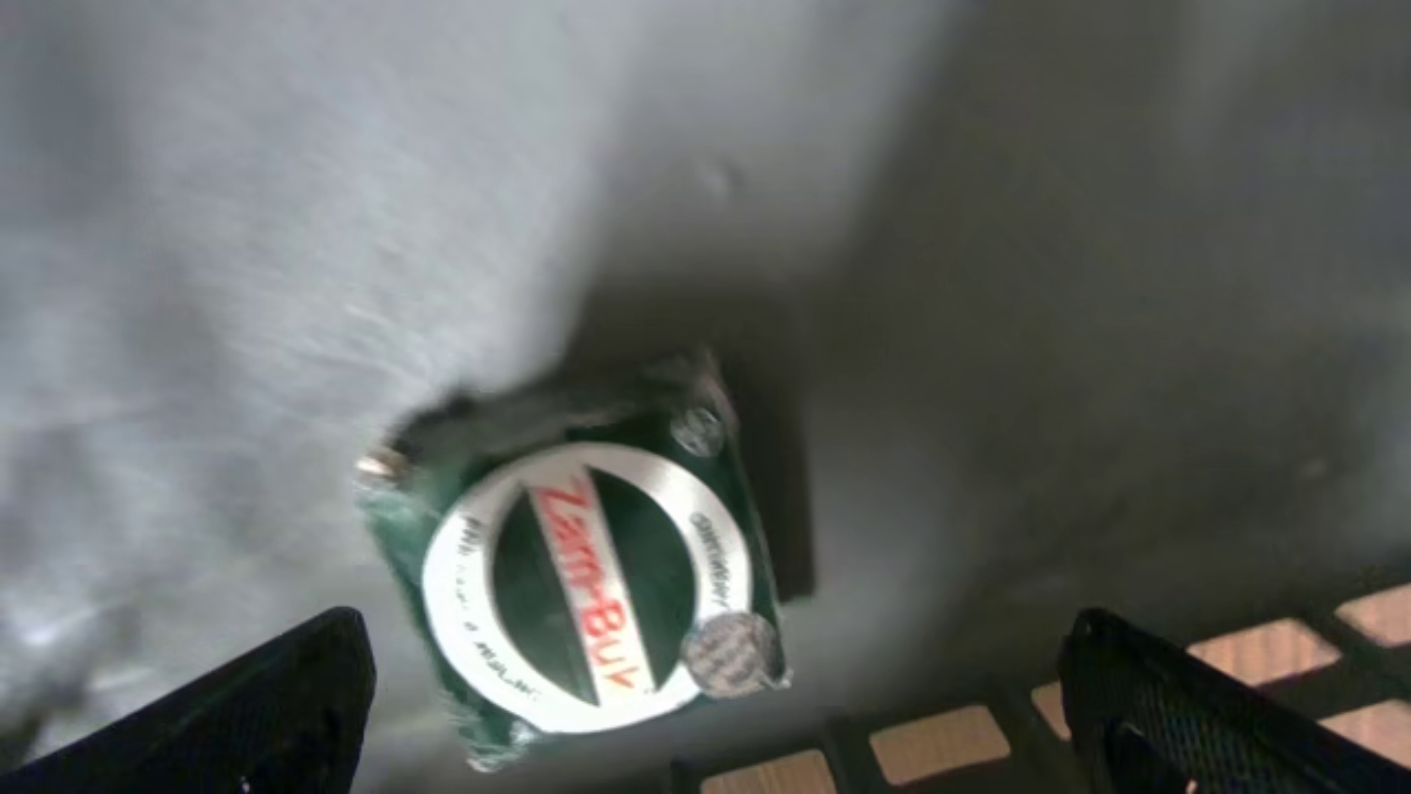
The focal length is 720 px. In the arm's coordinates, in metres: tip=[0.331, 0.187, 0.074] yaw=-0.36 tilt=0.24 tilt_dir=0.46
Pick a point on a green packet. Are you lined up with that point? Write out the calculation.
Green packet: pixel (587, 576)
Going straight down, the gripper lands at: (676, 551)
Offset right in the image ≈ -0.015 m
Offset up in the image ≈ -0.003 m
Image right, in the arm's axes = (cos(yaw), sin(yaw)) = (cos(-0.36), sin(-0.36)) = (0.936, -0.352)
Image up, in the arm's axes = (-sin(yaw), cos(yaw)) = (0.352, 0.936)
Move = offset right × image right + offset up × image up = -0.015 × (0.936, -0.352) + (-0.003) × (0.352, 0.936) = (-0.015, 0.002) m
Goal = tip + move = (0.331, 0.187) + (-0.015, 0.002) = (0.316, 0.189) m
Length of the move = √((-0.015)² + 0.002²) = 0.015 m
Lined up (within 0.02 m)? 0.015 < 0.02, so yes
